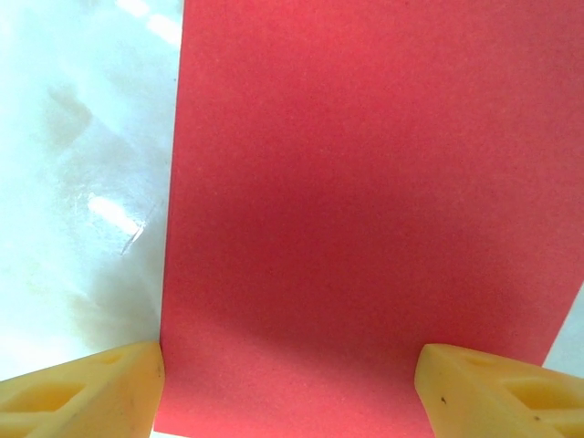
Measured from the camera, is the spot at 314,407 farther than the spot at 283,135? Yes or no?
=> yes
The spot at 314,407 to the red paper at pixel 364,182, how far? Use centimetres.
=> approx. 6 centimetres
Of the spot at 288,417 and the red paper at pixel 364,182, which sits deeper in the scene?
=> the spot at 288,417
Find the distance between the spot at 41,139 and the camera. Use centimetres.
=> approx. 8 centimetres
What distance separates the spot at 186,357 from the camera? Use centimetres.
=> approx. 9 centimetres
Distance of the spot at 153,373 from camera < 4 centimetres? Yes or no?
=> no
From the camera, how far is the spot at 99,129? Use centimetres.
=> approx. 8 centimetres
